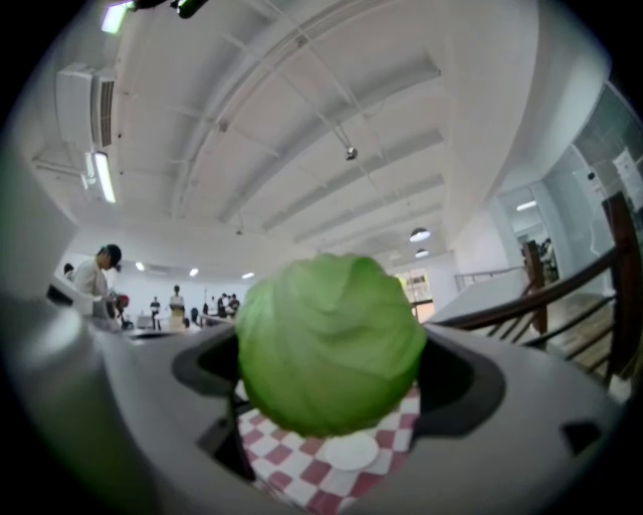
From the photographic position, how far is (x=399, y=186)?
338.7 cm

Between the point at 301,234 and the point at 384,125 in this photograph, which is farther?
the point at 301,234

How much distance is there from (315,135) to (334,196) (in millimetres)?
1723

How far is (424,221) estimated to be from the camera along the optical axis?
4.510 meters

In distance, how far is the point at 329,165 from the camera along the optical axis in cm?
279.0

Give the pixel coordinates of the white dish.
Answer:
(352, 450)

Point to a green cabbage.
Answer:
(330, 344)

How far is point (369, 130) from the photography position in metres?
2.033

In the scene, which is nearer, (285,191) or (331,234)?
(285,191)

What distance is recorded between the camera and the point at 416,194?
3492 millimetres

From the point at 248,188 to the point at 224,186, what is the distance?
517mm

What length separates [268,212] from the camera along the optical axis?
400.2 cm

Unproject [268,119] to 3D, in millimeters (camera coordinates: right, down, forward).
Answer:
(-813, -1936, 1666)

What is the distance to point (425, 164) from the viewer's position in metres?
2.682

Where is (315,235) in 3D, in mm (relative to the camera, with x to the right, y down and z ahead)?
(-324, -632, 5082)

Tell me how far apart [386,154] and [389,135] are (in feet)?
1.422

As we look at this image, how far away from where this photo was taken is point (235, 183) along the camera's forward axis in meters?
2.710

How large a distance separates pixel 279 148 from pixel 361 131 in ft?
4.564

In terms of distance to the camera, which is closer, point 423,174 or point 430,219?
point 423,174
